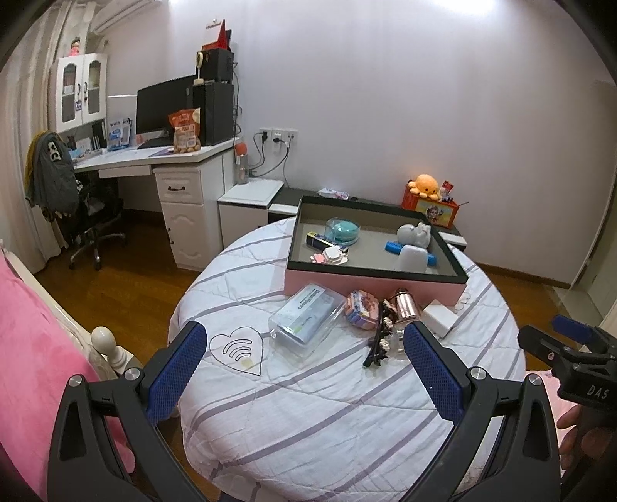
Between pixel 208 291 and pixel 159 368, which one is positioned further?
pixel 208 291

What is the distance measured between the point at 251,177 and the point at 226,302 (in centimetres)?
139.2

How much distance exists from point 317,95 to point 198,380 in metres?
1.471

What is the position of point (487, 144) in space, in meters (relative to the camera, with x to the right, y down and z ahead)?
(1.248, -0.742, 1.109)

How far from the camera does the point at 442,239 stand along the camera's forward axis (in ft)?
1.294

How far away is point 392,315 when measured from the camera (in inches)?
10.90

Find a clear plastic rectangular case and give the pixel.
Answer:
(306,319)

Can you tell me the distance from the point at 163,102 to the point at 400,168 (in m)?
1.628

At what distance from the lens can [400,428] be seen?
0.586ft

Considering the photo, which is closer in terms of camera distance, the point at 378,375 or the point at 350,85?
the point at 378,375

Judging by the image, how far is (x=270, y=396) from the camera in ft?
0.687

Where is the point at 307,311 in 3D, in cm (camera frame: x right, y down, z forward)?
(0.5, 6.6, 27.1)

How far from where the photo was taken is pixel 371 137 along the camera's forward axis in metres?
1.288

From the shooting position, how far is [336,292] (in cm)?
32.3

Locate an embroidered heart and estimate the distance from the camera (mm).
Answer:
[236,350], 249 mm

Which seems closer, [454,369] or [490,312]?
[454,369]

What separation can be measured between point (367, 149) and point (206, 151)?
93.9 cm

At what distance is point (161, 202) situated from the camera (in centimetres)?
112.5

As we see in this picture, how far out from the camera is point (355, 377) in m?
0.234
